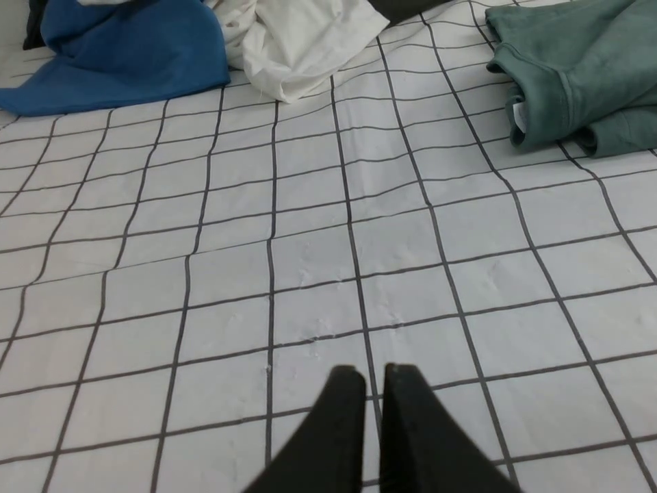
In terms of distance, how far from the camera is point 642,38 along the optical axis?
400 mm

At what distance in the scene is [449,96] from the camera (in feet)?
1.533

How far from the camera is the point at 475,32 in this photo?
1.774 ft

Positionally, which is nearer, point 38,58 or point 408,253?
point 408,253

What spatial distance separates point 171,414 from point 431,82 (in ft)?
1.078

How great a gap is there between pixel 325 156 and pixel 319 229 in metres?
0.082

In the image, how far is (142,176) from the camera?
45.2 centimetres

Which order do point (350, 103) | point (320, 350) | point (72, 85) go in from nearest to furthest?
point (320, 350) < point (350, 103) < point (72, 85)

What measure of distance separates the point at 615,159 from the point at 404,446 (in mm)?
337

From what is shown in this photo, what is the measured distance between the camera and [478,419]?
0.827 feet

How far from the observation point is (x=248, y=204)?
1.318ft

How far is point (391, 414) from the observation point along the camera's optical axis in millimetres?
98

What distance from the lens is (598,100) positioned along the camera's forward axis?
0.362 metres

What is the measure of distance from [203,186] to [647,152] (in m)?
0.286

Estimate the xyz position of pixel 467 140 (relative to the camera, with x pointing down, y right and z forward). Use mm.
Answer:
(-73, 94, 417)

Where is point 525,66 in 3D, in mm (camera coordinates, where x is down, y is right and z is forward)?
(-122, 133, 414)

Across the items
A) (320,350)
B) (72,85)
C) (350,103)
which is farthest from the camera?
(72,85)

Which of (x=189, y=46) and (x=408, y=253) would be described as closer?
(x=408, y=253)

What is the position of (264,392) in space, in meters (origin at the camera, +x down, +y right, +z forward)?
(0.067, -0.029, 0.283)

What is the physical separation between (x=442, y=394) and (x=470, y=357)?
24mm

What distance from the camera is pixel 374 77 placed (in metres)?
0.503

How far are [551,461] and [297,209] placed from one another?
0.706 ft

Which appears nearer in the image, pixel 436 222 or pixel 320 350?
pixel 320 350
